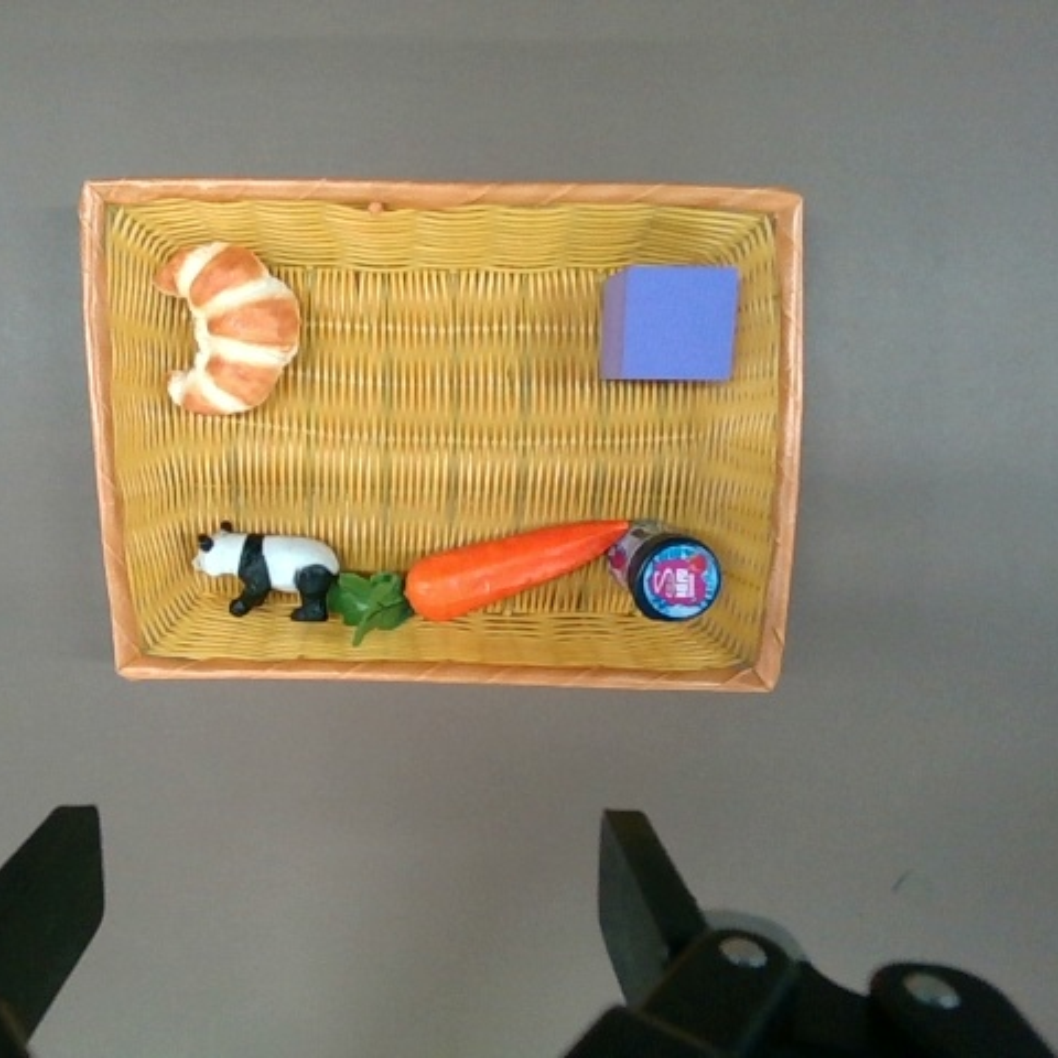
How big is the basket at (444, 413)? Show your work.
Physical span ~ 39.6 cm
Edges: (94, 428), (799, 439)
Apparent span = sqrt((799 - 94)**2 + (439 - 428)**2) = 705 px
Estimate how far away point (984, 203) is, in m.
0.514
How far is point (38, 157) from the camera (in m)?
0.519
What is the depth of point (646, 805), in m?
0.580
